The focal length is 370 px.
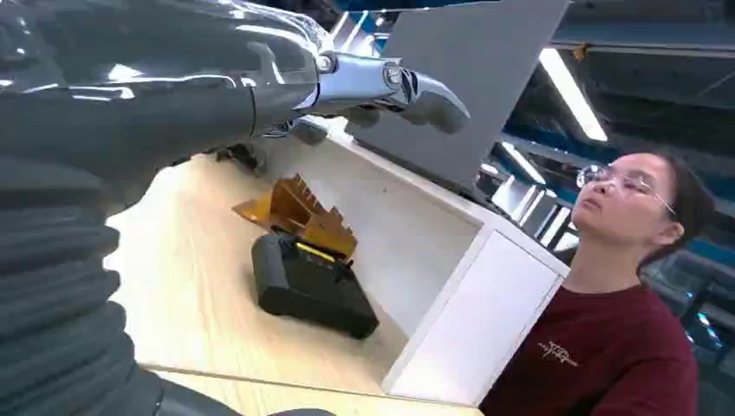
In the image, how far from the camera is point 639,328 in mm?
560

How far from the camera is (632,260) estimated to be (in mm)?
629

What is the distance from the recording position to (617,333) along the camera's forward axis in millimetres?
568

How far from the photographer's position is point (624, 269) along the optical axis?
24.89 inches

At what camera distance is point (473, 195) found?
0.431 meters

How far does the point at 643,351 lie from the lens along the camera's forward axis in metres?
0.540

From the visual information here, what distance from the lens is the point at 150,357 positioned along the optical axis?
0.868ft

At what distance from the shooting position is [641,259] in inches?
24.71

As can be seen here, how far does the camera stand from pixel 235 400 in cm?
27.2
